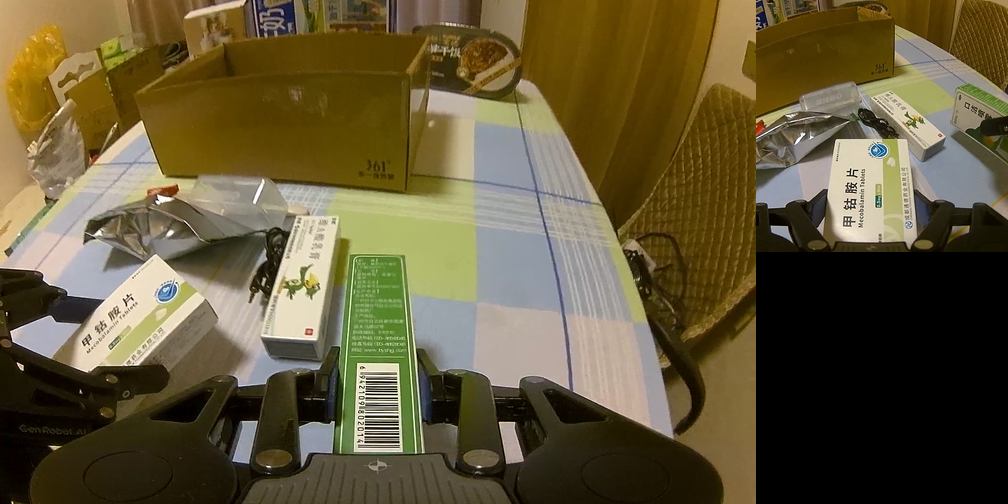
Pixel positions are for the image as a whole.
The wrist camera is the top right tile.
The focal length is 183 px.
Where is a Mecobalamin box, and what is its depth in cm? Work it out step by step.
Location: (872, 186)
Endpoints: (828, 190), (913, 192)
Size in pixels = sqrt((913 - 828)**2 + (192 - 190)**2) = 85 px
True size ~ 6.6 cm
Depth = focal length * true size / size in pixels = 183 * 6.6 / 85 = 14.2 cm
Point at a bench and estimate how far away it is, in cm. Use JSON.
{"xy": [935, 74], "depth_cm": 37.1}
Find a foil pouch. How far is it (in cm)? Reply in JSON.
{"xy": [786, 140], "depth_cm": 20.7}
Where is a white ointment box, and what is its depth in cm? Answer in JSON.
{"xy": [907, 124], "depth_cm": 23.4}
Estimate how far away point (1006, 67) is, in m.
0.58
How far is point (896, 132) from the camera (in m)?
0.24
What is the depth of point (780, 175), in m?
0.22
